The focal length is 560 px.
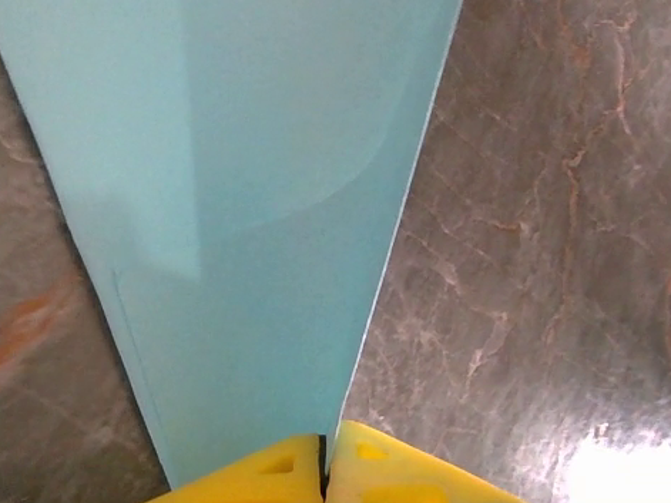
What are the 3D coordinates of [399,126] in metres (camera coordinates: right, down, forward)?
(0.016, -0.031, 0.139)

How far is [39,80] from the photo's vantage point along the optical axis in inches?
3.58

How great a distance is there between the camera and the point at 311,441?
0.084 metres

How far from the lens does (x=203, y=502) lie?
7.0 cm

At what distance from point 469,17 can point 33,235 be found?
13.3cm

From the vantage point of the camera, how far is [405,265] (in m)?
0.132

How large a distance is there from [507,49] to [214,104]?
105 millimetres

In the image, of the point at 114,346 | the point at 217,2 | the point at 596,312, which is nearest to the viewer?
the point at 114,346

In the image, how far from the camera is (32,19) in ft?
0.300

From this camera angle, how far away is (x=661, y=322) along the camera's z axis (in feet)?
0.649

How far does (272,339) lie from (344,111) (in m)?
0.055

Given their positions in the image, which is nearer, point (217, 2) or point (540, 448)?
point (217, 2)

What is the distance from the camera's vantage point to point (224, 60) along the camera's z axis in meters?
0.112

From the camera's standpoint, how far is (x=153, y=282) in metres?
0.097

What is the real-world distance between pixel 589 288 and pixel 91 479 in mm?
149

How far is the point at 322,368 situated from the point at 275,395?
12mm

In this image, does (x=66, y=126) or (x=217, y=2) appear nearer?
(x=66, y=126)

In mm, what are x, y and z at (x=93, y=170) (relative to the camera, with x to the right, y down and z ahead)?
(-41, -14, 94)

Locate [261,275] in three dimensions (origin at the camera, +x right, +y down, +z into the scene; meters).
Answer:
(-0.014, 0.005, 0.109)

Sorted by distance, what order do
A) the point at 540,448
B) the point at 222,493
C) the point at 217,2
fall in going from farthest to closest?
the point at 540,448, the point at 217,2, the point at 222,493

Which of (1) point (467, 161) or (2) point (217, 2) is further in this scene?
(1) point (467, 161)

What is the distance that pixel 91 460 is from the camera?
8.7 cm
